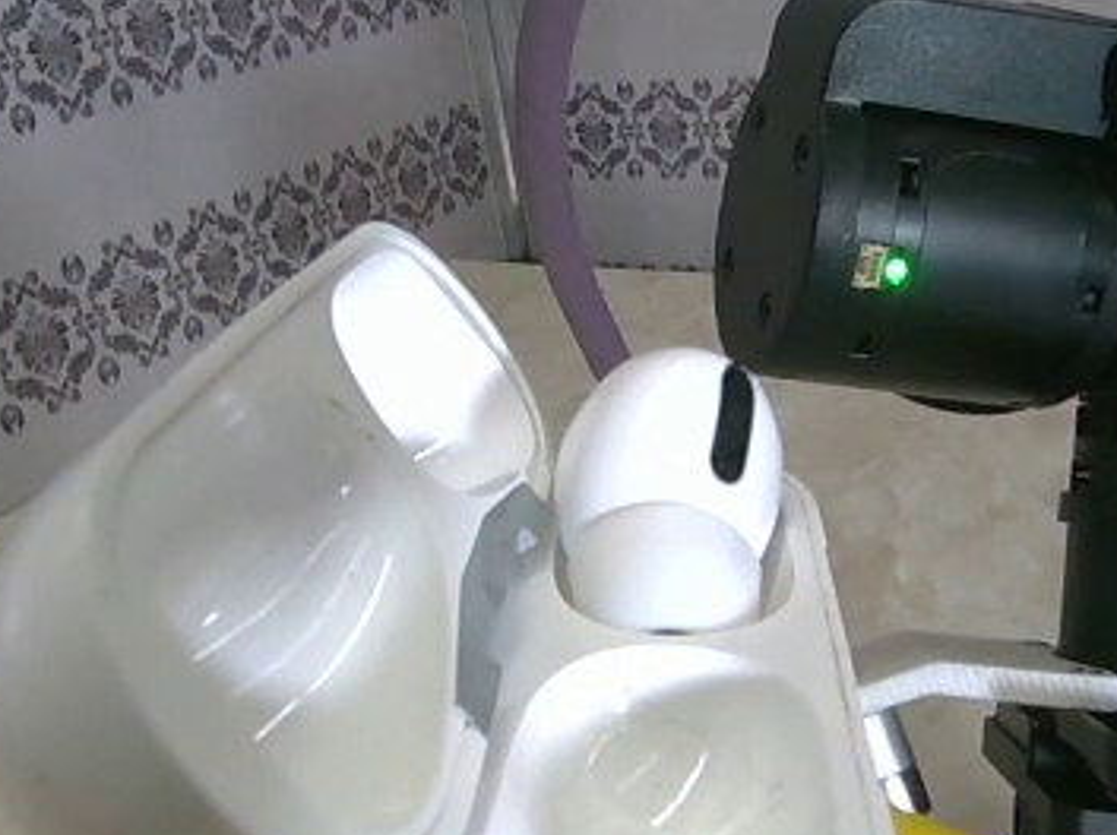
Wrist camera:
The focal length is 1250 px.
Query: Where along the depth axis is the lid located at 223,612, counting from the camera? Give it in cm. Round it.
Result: 6 centimeters
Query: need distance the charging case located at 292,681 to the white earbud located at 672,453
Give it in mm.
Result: 29 millimeters
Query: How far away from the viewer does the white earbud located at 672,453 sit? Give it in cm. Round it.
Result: 8 centimeters
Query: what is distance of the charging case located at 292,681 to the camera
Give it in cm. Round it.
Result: 6 centimeters
